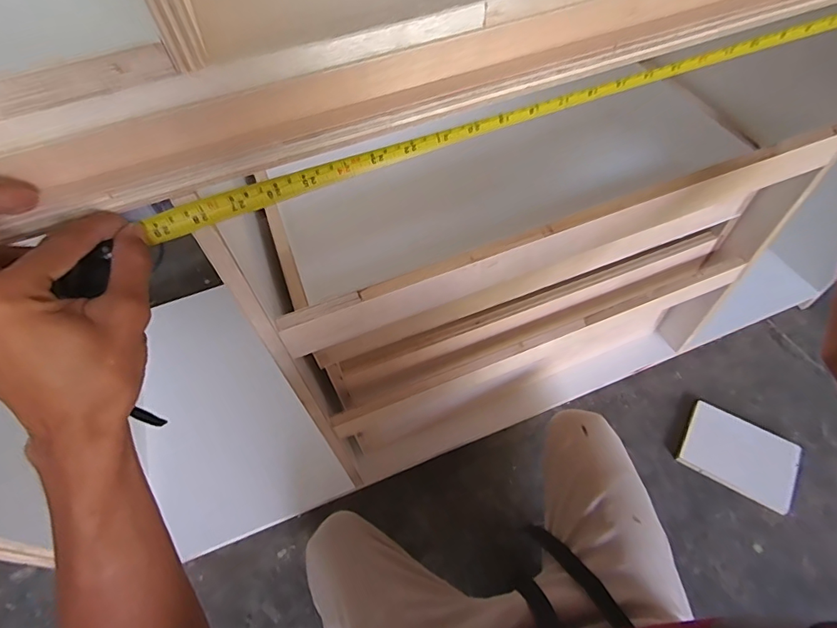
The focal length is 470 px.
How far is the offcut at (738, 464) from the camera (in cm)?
93.4
